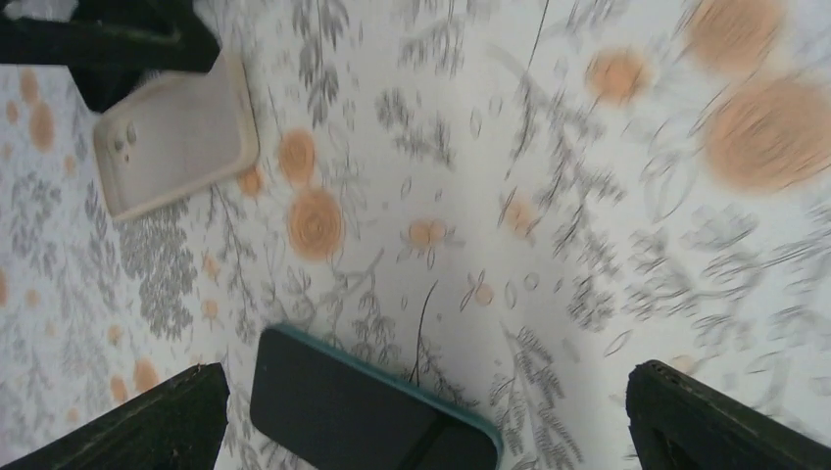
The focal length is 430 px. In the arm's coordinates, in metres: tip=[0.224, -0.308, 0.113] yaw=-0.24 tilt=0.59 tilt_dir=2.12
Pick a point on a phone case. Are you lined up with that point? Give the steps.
Phone case: pixel (174, 137)
Where the gripper would land: (527, 303)
Gap right in the picture ≈ -0.234 m
Gap up in the picture ≈ 0.096 m
Picture right, in the arm's axes = (cos(yaw), sin(yaw)) = (cos(-0.24), sin(-0.24)) = (0.971, -0.238)
Picture up, in the arm's axes = (-sin(yaw), cos(yaw)) = (0.238, 0.971)
Move = gap right × picture right + gap up × picture up = -0.234 × (0.971, -0.238) + 0.096 × (0.238, 0.971) = (-0.204, 0.149) m
Goal = tip + move = (0.224, -0.308) + (-0.204, 0.149) = (0.020, -0.159) m
Length of the move = √((-0.204)² + 0.149²) = 0.253 m
Lined up (within 0.02 m)? 0.253 ≥ 0.02, so no
